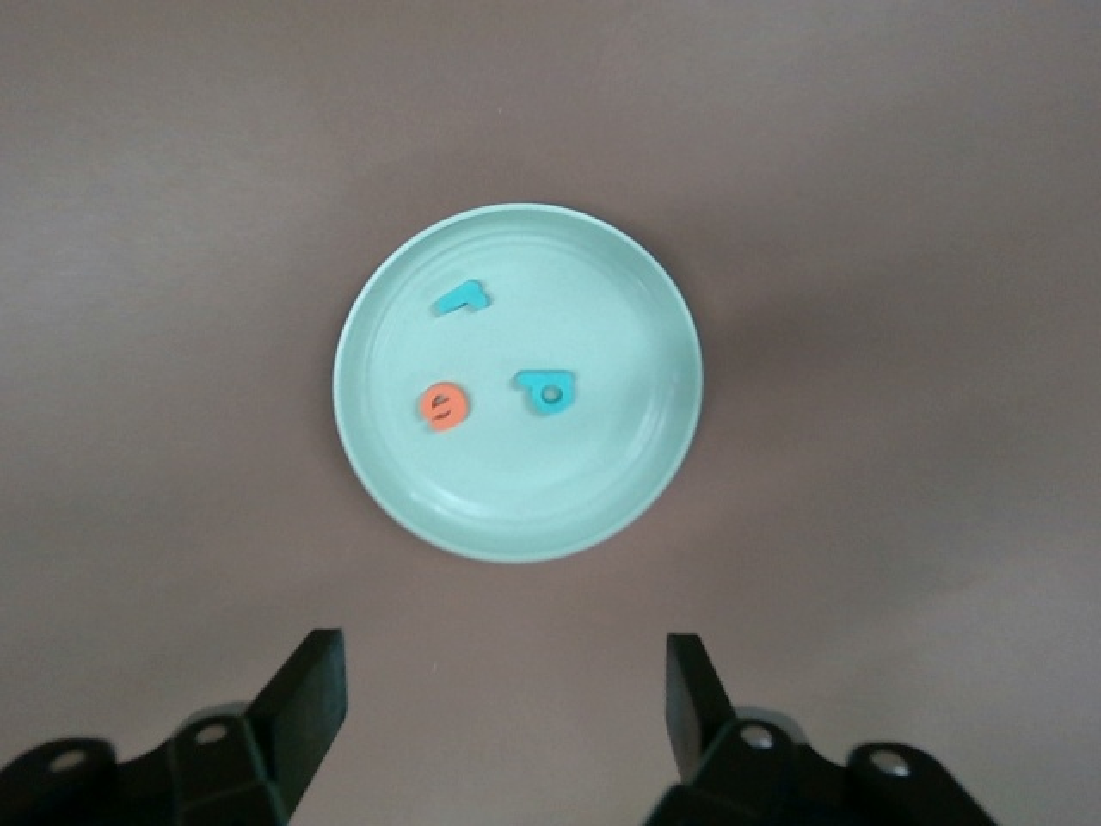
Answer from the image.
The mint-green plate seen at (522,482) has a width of 7.8 inches.
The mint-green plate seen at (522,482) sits 15.6 inches from the camera.
